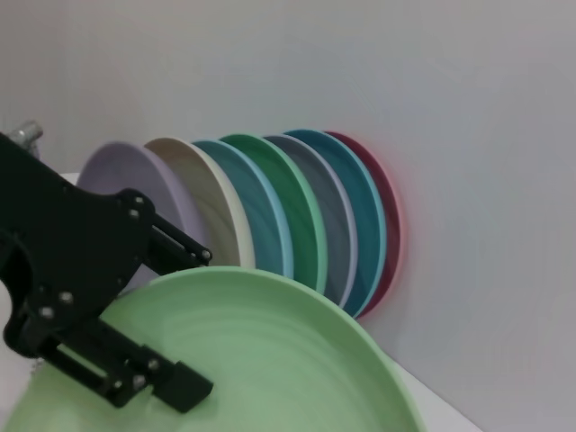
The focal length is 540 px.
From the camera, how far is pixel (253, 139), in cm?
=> around 45.0 cm
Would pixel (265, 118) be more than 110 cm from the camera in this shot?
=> no
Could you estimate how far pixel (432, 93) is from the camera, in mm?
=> around 457 mm
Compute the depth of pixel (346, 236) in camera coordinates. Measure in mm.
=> around 440 mm
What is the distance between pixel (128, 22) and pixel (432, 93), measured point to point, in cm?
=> around 48.5 cm
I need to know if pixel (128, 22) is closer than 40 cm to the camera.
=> no
